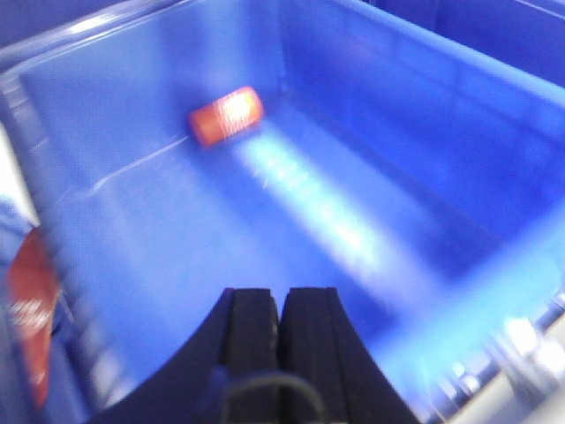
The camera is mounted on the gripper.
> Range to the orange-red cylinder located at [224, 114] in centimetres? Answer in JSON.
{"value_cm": 53.2}
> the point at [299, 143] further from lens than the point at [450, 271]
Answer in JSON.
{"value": true}
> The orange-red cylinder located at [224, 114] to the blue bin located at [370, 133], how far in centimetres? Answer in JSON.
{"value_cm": 17.4}
